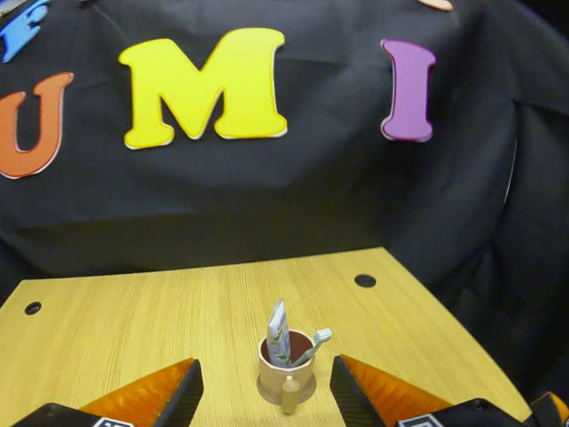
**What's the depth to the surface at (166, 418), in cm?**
6.7 cm

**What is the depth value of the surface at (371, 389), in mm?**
92 mm

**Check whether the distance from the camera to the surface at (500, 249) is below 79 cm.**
yes

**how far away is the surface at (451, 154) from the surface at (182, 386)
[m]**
0.496 m

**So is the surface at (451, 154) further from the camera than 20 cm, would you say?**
yes

